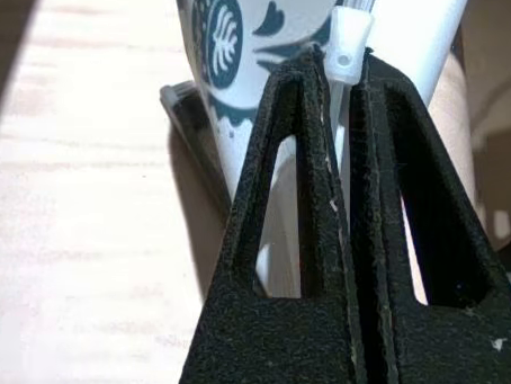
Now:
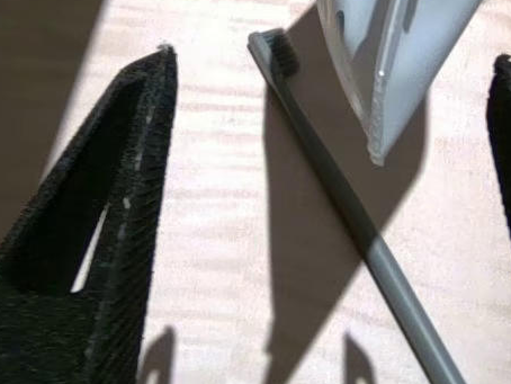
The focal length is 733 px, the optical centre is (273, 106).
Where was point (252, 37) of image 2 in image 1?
[164, 91]
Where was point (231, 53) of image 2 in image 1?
[143, 108]
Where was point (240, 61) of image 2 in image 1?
[152, 115]
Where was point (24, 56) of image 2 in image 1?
out of view
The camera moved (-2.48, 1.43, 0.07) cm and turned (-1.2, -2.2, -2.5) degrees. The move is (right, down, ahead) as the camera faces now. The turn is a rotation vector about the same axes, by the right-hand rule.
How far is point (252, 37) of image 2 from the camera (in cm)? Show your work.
Match in image 1: (164, 91)
Lens distortion: small
Without the rotation = (164, 91) rotated by (1.2, 2.2, 2.5) degrees = (194, 72)
Parallax in x = 194 - 252 = -58 px
Pixels from centre = 194 - 273 = -79 px
Depth = (focal length * move right - pixels from centre * move ahead) / parallax = (733 * (-2.48) - (-79) * 0.07) / (-58) = (-1817.84 - (-5.53)) / (-58) = -1812.31 / (-58) = 31.2 cm
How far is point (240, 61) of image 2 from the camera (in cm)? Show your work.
Match in image 1: (152, 115)
Lens distortion: small
Without the rotation = (152, 115) rotated by (1.2, 2.2, 2.5) degrees = (181, 95)
Parallax in x = 181 - 240 = -59 px
Pixels from centre = 181 - 273 = -92 px
Depth = (focal length * move right - pixels from centre * move ahead) / parallax = (733 * (-2.48) - (-92) * 0.07) / (-59) = (-1817.84 - (-6.44)) / (-59) = -1811.4 / (-59) = 30.7 cm
